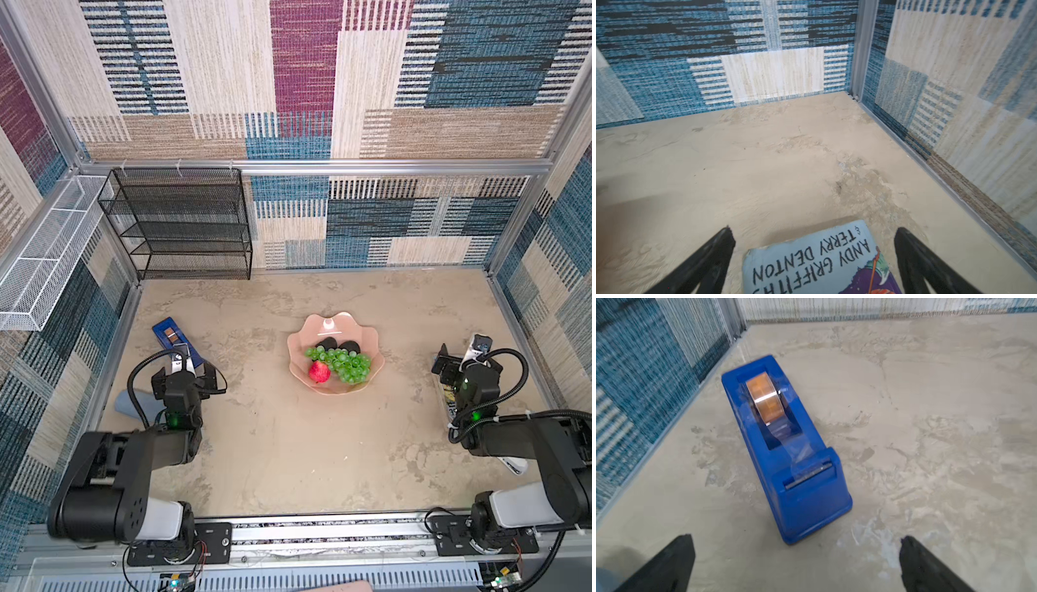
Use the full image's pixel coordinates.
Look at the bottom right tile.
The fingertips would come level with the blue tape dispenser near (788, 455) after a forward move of 7.4 centimetres.
